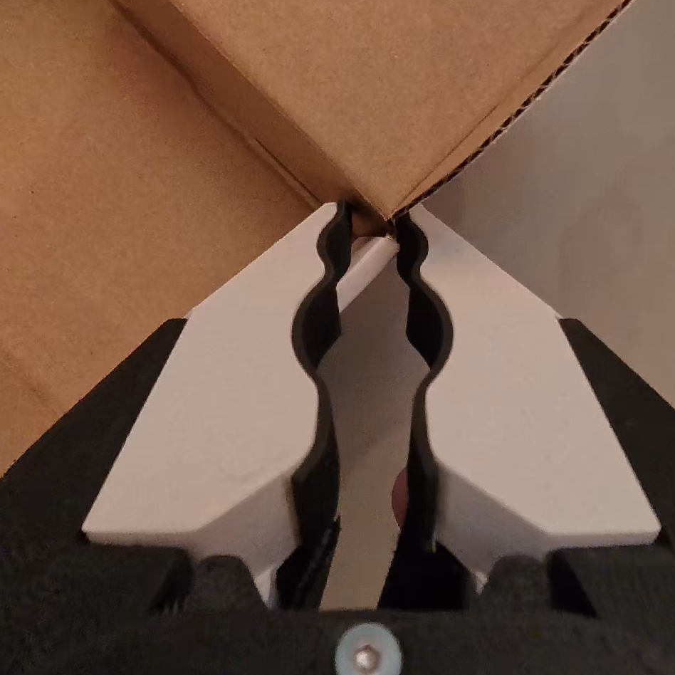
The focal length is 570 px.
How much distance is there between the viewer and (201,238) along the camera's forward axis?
176 millimetres

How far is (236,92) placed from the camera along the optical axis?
14.0 centimetres

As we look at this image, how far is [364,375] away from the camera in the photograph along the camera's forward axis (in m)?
0.184

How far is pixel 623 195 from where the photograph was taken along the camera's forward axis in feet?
0.589

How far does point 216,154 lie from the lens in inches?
6.81

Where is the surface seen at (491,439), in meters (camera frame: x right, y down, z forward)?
(0.020, 0.013, 0.076)

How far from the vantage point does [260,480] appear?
72mm

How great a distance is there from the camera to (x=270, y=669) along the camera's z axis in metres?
0.053

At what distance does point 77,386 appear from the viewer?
0.182m

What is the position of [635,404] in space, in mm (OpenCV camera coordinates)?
(42, 9, 79)

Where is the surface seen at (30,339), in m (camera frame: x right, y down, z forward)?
(-0.091, -0.001, 0.180)

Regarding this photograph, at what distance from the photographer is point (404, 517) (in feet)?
0.614
